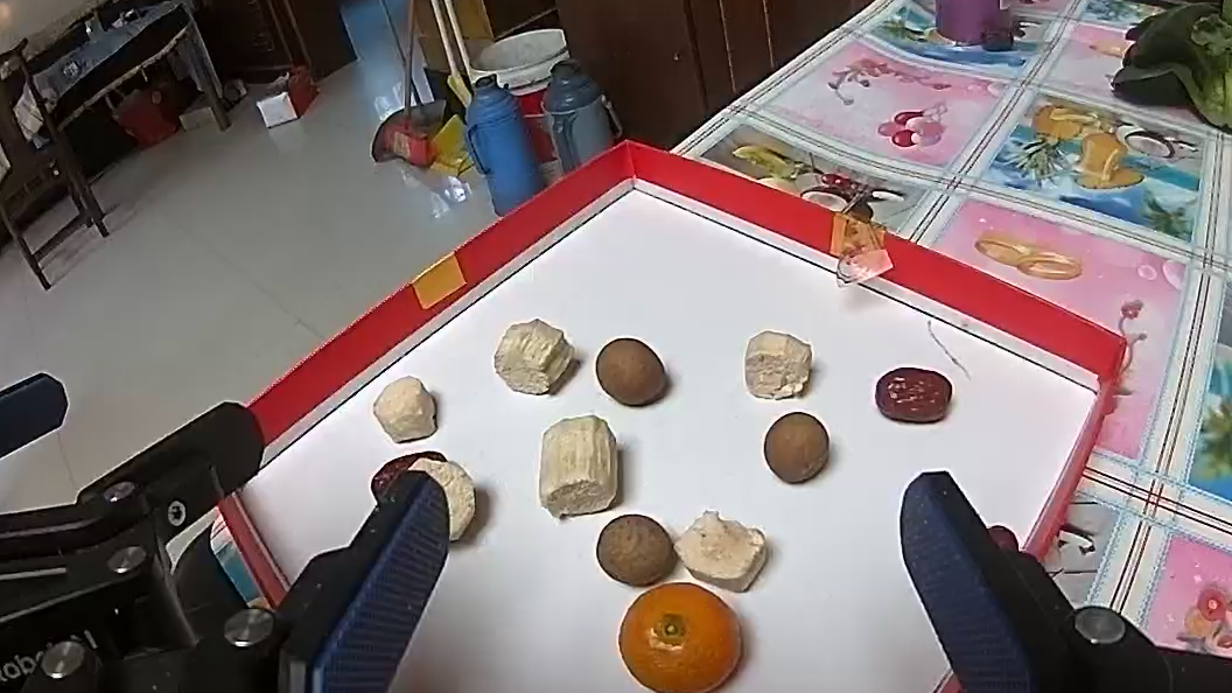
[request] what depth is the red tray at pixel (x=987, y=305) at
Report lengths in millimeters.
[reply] 261 millimeters
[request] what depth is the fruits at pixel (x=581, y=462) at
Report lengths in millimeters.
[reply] 220 millimeters
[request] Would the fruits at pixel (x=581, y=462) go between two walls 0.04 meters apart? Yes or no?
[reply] yes
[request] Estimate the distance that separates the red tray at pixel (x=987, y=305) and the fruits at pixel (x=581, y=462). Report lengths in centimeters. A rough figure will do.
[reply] 16 centimeters
